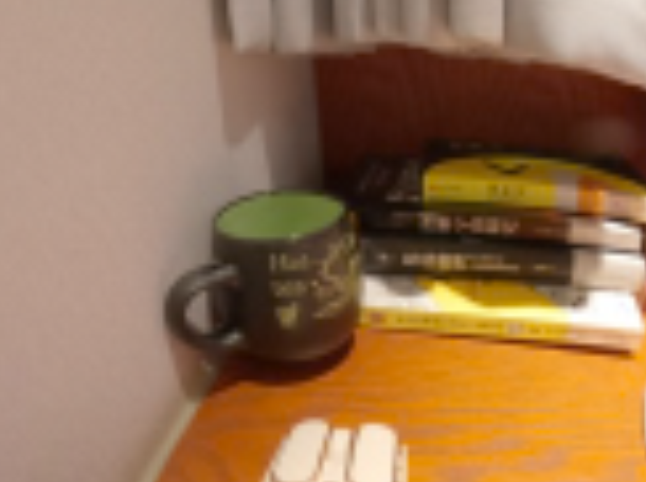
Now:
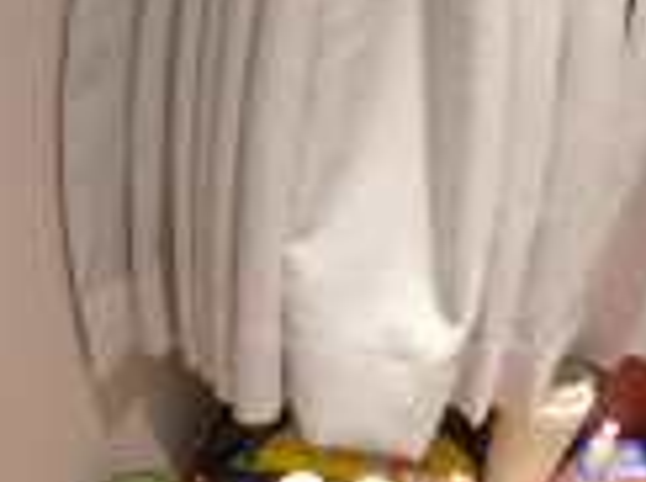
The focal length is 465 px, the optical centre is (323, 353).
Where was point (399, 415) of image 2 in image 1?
[641, 34]
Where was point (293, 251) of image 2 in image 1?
out of view
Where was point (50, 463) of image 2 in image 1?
[162, 136]
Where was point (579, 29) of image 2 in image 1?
out of view
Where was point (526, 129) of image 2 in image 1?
out of view
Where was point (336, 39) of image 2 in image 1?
out of view
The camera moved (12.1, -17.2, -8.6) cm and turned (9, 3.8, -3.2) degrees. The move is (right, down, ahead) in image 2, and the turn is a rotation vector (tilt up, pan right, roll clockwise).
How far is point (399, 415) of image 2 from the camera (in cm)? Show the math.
Match in image 1: (641, 34)
Lens distortion: too large to triangulate
Estimated depth: about 27.3 cm
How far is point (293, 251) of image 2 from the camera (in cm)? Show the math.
Match in image 1: out of view, so can't triangulate
Estimated depth: about 26.2 cm
